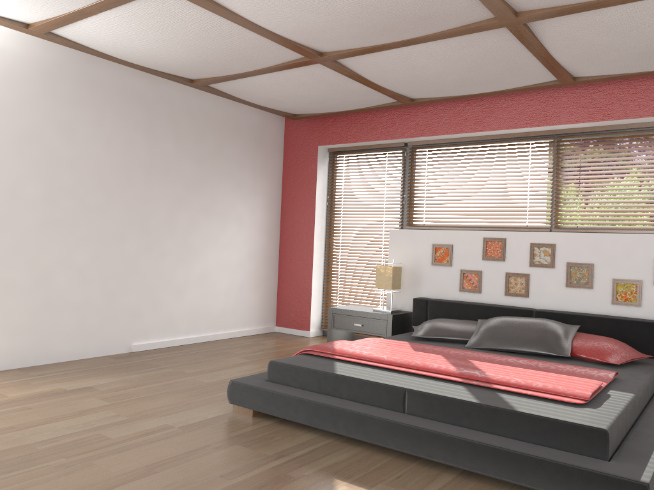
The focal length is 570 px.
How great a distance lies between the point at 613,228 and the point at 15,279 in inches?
183

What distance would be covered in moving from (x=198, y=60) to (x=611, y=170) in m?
3.40

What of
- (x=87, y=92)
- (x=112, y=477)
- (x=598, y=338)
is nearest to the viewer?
(x=112, y=477)

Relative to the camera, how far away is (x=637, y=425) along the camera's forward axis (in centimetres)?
279

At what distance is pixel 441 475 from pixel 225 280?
373cm

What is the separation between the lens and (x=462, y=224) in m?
5.40

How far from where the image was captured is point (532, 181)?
508 centimetres

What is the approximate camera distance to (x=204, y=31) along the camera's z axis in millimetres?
3628

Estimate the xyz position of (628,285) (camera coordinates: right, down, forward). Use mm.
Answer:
(2286, 308, 4299)

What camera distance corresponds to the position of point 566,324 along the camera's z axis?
408 centimetres

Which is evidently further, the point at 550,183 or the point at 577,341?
the point at 550,183

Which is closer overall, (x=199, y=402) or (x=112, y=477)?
(x=112, y=477)

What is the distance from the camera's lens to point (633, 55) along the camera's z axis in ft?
12.0

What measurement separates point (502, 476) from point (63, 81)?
410cm

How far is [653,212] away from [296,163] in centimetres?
355

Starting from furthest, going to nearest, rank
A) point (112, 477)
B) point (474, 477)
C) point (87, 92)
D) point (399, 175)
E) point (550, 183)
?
point (399, 175) → point (550, 183) → point (87, 92) → point (474, 477) → point (112, 477)

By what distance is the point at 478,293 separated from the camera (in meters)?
4.98

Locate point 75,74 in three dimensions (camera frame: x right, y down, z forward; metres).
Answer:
(-1.98, -1.35, 4.47)

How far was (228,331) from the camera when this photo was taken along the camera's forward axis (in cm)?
590

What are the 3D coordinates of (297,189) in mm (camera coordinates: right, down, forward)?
(-327, -621, 6367)

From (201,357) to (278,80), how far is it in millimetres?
2430

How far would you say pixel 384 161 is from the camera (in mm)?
5906
